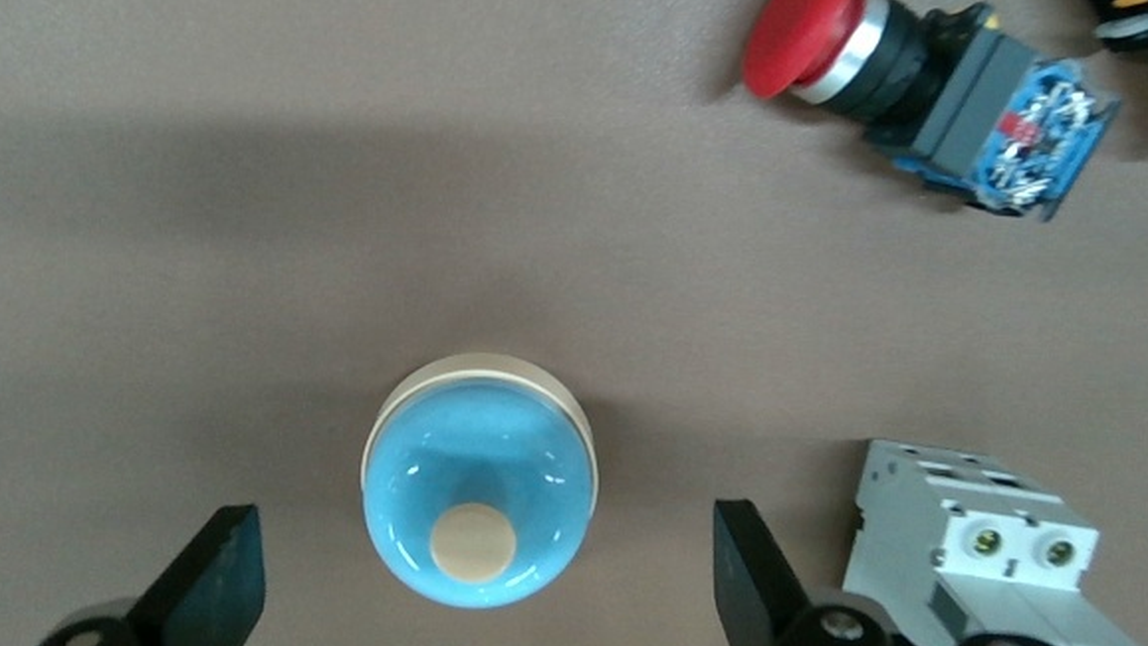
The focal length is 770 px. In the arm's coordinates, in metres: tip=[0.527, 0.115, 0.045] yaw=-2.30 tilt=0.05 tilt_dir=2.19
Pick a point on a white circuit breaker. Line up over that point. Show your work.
White circuit breaker: pixel (970, 541)
Going straight down, the gripper lands at: (491, 478)
Error right in the image ~ 0.111 m
Error up in the image ~ -0.013 m
Image right, in the arm's axes = (cos(yaw), sin(yaw)) = (cos(-2.30), sin(-2.30)) = (-0.666, -0.746)
Image up, in the arm's axes = (-sin(yaw), cos(yaw)) = (0.746, -0.666)
Move = error right * image right + error up * image up = 0.111 * (-0.666, -0.746) + (-0.013) * (0.746, -0.666) = (-0.084, -0.074) m
Goal = tip + move = (0.527, 0.115) + (-0.084, -0.074) = (0.443, 0.041) m
Length of the move = sqrt((-0.084)**2 + (-0.074)**2) = 0.112 m
Already lined up (within 0.02 m)? 0.112 >= 0.02, so no
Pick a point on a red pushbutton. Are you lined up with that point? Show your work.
Red pushbutton: pixel (911, 76)
Going straight down, the gripper lands at: (491, 478)
Error right in the image ~ 0.096 m
Error up in the image ~ 0.092 m
Image right, in the arm's axes = (cos(yaw), sin(yaw)) = (cos(-2.30), sin(-2.30)) = (-0.666, -0.746)
Image up, in the arm's axes = (-sin(yaw), cos(yaw)) = (0.746, -0.666)
Move = error right * image right + error up * image up = 0.096 * (-0.666, -0.746) + 0.092 * (0.746, -0.666) = (0.005, -0.133) m
Goal = tip + move = (0.527, 0.115) + (0.005, -0.133) = (0.532, -0.018) m
Length of the move = sqrt(0.005**2 + (-0.133)**2) = 0.133 m
Lined up (within 0.02 m)? 0.133 >= 0.02, so no
